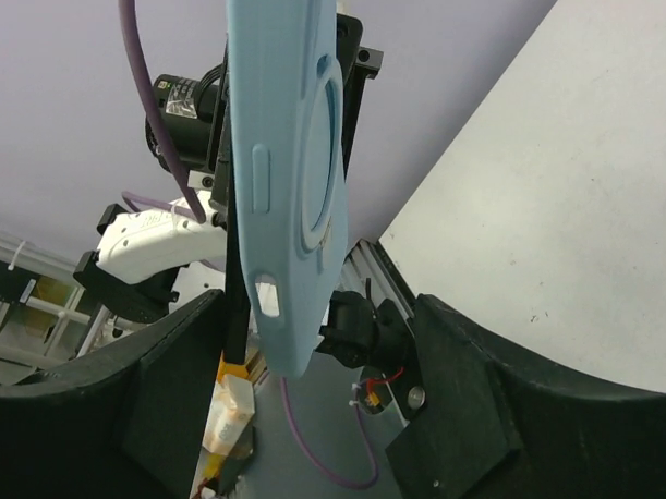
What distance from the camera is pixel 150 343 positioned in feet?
0.307

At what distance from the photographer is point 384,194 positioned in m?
0.833

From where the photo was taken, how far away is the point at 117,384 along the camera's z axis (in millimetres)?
71

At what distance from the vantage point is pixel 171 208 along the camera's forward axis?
0.413m

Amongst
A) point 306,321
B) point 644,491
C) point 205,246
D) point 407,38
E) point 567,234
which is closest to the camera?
point 644,491

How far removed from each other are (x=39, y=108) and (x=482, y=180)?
26.30 inches

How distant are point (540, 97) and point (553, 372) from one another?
2.113 feet

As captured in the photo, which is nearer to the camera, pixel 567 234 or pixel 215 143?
pixel 215 143

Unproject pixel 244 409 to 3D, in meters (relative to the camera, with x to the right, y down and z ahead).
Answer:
(-0.190, 0.344, 0.921)

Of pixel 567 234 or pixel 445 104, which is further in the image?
pixel 445 104

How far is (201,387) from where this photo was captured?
0.115 meters

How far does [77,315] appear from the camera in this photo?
2456 millimetres

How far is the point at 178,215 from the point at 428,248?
0.414 metres

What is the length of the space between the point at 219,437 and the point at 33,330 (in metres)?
2.237

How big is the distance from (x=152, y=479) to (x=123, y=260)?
15.81 inches

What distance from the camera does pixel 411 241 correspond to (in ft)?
2.411

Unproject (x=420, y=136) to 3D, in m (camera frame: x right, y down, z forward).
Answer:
(0.161, -0.208, 0.790)

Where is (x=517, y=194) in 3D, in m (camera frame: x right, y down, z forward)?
(0.248, -0.074, 0.577)

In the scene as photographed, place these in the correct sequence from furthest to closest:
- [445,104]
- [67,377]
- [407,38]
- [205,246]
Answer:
[445,104], [407,38], [205,246], [67,377]

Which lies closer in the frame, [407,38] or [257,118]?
[257,118]

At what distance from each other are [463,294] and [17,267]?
73.1 cm

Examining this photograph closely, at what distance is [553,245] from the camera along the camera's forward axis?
0.499 metres

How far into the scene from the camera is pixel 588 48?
1.907ft
